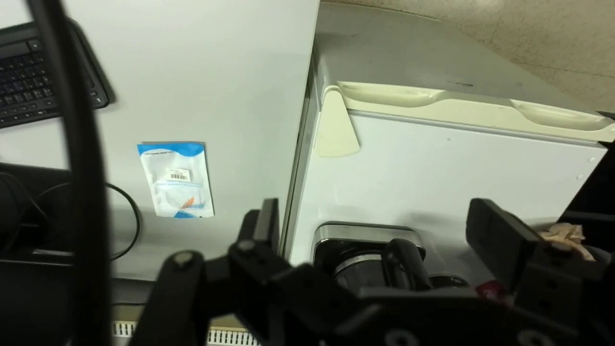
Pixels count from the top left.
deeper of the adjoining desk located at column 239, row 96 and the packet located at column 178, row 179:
packet
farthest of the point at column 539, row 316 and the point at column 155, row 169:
point at column 155, row 169
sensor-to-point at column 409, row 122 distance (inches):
22
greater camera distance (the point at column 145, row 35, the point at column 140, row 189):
point at column 140, row 189
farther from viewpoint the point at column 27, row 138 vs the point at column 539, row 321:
point at column 27, row 138
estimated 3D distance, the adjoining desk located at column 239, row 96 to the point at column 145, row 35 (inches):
7
